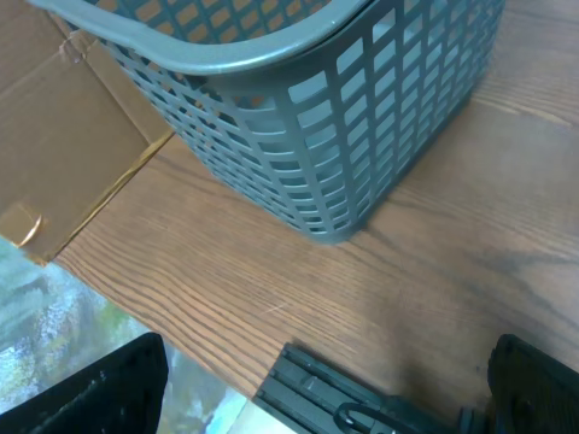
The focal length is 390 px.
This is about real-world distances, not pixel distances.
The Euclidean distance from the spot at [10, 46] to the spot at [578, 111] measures 64.9 centimetres.
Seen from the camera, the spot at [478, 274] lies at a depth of 37.7 centimetres.
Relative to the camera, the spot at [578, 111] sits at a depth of 45.0 centimetres.
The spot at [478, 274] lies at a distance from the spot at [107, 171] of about 49.7 centimetres.
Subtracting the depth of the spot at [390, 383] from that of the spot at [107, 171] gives 22.3 centimetres.
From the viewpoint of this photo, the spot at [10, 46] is 43.3 centimetres away.
